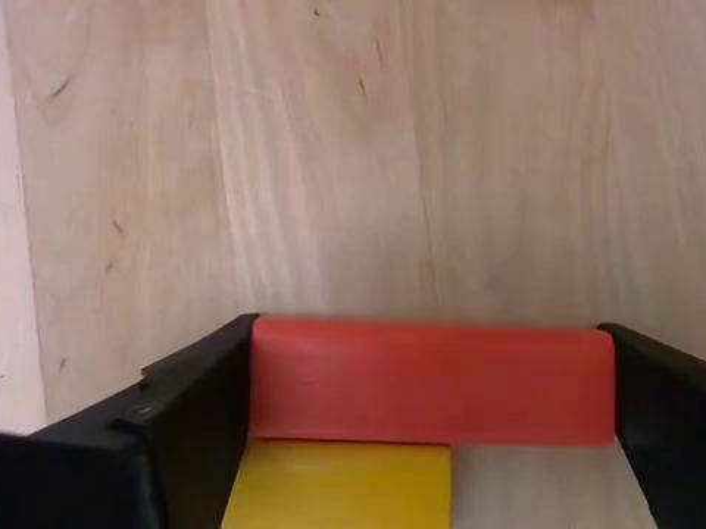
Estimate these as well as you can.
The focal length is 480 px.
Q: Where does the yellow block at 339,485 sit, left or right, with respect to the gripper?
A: left
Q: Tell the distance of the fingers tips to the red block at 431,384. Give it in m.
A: 0.015 metres
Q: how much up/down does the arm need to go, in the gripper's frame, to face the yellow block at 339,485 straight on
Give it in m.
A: down by 0.017 metres
